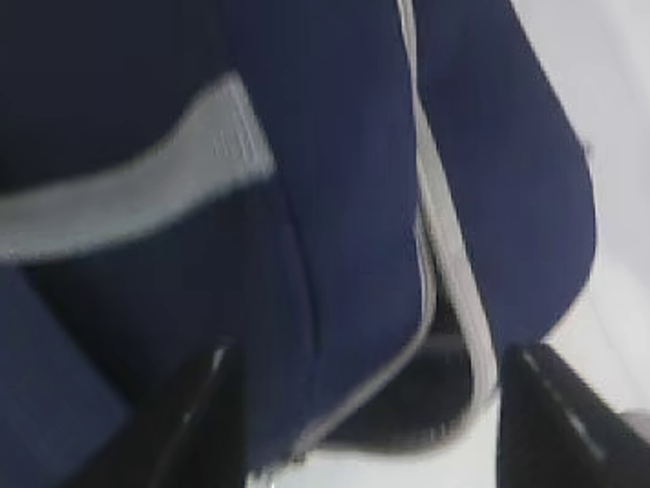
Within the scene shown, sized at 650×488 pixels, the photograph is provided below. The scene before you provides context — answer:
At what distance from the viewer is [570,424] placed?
94 millimetres

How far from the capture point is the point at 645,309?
1.888 ft

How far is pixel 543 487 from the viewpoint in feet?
0.327

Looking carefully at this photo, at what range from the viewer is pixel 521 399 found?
10.6cm

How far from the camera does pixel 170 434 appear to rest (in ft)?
0.309

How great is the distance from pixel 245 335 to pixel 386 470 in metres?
0.268

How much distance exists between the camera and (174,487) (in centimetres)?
8.6

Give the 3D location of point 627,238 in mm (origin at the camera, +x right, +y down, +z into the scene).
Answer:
(196, -4, 579)

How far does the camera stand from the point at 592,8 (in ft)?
1.985

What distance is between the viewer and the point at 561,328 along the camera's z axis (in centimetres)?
52.6

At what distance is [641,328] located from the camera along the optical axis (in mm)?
570

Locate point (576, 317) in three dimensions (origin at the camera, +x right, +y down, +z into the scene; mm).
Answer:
(149, 43, 535)

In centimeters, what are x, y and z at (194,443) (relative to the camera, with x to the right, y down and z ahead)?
(-1.3, 2.0, 9.3)

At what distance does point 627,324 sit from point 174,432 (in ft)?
1.681
